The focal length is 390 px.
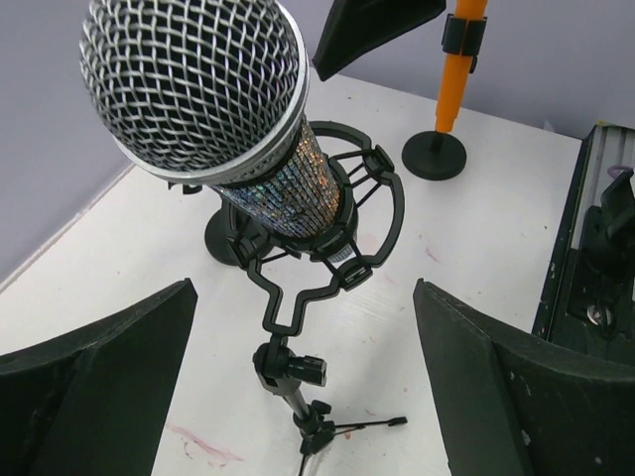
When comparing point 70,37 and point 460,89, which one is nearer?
point 460,89

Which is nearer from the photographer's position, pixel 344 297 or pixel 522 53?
pixel 344 297

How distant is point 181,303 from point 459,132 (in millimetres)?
694

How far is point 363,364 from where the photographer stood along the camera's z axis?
1.617 ft

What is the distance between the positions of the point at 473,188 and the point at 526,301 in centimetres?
20.6

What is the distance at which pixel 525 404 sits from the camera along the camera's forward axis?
0.070 metres

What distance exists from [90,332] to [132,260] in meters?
0.558

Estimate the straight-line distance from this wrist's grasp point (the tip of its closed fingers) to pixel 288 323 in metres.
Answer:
0.391

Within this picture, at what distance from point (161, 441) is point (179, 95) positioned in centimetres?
48.7

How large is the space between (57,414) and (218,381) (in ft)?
1.474

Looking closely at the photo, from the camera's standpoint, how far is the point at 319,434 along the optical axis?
31.8cm

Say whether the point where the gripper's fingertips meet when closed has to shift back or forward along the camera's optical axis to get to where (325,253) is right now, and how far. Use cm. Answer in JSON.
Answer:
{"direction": "forward", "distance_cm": 4.9}

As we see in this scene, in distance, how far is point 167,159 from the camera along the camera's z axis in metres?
0.088

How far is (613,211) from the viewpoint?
45.7 centimetres

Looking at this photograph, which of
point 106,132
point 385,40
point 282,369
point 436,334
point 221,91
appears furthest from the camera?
point 106,132

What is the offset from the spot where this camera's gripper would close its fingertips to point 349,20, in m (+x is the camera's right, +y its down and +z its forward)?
(0.022, -0.133, 0.049)

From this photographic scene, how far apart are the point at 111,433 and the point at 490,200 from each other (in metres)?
0.634

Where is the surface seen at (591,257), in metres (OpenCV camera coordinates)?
(0.378, 0.020, 0.535)

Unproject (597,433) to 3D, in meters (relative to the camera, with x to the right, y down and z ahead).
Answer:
(0.040, 0.028, 0.056)

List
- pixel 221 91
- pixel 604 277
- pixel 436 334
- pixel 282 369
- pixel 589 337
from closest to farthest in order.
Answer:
pixel 221 91, pixel 436 334, pixel 282 369, pixel 589 337, pixel 604 277

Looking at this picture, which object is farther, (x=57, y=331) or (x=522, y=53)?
(x=522, y=53)

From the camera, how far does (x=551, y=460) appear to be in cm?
6.7

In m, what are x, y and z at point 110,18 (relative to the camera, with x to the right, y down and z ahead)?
(-0.042, -0.045, 0.078)

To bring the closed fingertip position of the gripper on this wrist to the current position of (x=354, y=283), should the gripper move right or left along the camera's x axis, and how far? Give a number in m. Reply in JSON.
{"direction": "right", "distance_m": 0.024}

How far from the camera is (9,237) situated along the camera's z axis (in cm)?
58.2

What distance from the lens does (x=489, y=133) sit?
2.331 ft

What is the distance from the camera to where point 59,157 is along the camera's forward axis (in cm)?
60.5
